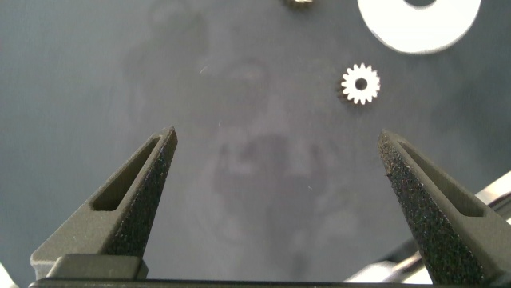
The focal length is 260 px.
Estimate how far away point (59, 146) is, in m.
0.31
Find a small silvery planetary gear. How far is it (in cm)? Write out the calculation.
Position in the image: (359, 87)
Edges: (347, 97), (374, 70)
Size in the image = √((374 - 347)² + (97 - 70)²) = 38 px
Physical size ≈ 4.2 cm
Distance = focal length · physical size / size in the image = 260 · 4.2 / 38 = 28.7 cm
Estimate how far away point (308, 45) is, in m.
0.30
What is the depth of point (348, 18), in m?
0.30
